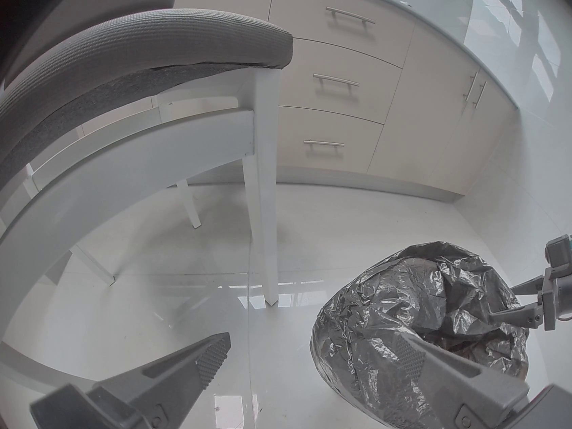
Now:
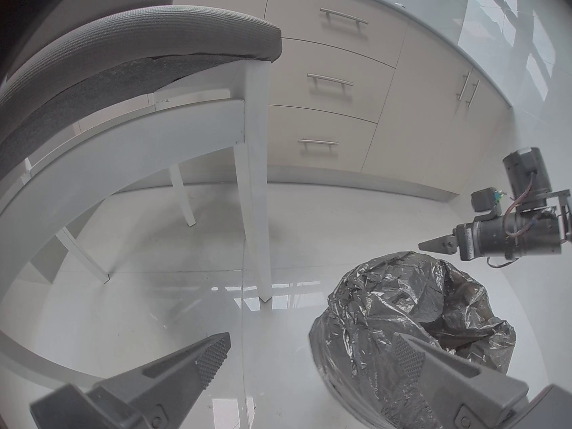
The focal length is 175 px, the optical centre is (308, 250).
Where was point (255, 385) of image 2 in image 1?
[261, 388]
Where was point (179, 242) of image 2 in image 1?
[185, 244]
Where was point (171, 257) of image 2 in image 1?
[176, 260]
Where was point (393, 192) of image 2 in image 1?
[398, 193]
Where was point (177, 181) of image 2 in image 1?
[182, 183]
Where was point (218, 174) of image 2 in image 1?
[224, 174]
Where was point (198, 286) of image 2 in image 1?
[205, 289]
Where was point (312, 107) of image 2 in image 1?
[318, 108]
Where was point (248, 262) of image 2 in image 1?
[254, 265]
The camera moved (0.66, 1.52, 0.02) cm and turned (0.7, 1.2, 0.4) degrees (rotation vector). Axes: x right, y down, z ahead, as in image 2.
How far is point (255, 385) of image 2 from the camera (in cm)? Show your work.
Match in image 1: (261, 388)
Lens distortion: too large to triangulate
Depth by eye: about 28.3 cm
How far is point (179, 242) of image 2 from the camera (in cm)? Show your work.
Match in image 1: (185, 244)
Lens distortion: too large to triangulate
Depth by eye: about 47.3 cm
